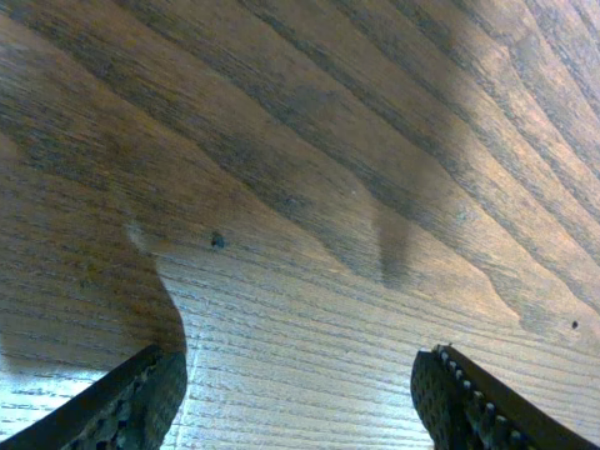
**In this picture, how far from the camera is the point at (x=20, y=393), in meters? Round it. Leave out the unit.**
0.09

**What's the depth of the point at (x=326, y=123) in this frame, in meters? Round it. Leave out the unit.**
0.09

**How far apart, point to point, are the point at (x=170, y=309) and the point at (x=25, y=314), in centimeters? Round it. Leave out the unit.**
3

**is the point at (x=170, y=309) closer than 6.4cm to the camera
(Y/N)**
N

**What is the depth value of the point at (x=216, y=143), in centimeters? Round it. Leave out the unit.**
8

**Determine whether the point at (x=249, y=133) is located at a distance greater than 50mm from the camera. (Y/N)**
Y

